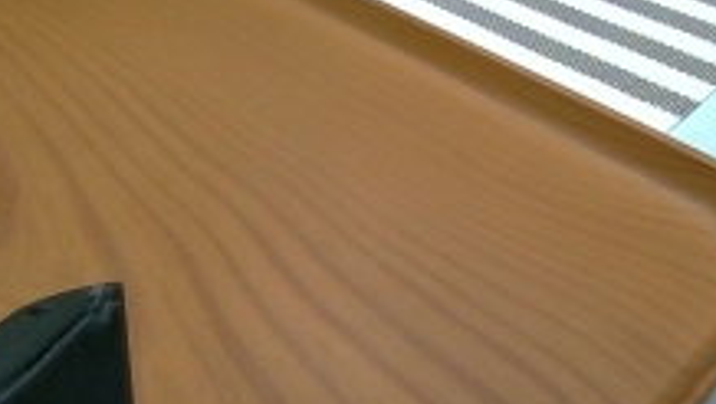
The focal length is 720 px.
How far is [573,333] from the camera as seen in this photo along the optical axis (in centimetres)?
16.1

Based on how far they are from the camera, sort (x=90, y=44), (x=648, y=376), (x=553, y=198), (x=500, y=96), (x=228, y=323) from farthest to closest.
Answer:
(x=90, y=44) > (x=500, y=96) > (x=553, y=198) > (x=228, y=323) > (x=648, y=376)

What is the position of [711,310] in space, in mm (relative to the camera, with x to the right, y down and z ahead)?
(83, 26, 163)

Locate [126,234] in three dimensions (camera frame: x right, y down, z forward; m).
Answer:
(-0.063, 0.009, 0.199)

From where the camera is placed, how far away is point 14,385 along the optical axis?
65mm

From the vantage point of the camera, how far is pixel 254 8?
283mm

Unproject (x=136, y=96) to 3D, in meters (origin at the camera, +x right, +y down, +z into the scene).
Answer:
(-0.074, -0.035, 0.247)

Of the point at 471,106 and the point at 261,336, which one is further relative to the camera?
the point at 471,106

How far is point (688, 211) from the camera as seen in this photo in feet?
0.61

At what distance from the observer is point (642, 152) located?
197mm

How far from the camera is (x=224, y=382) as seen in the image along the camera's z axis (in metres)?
0.16

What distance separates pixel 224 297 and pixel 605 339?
0.304ft

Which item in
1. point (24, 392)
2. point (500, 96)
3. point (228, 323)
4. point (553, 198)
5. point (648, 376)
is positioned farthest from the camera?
point (500, 96)

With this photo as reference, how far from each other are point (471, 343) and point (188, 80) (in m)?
0.14

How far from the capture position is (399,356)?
16.1 centimetres

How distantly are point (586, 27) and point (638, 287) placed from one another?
0.414 ft

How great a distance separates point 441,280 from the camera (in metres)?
0.18

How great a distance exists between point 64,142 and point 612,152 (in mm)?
168

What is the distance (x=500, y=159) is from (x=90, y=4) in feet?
0.61

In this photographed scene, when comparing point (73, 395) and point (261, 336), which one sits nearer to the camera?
point (73, 395)

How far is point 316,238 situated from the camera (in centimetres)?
19.1

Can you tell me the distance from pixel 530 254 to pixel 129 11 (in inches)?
7.65

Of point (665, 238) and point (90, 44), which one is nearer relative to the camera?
point (665, 238)
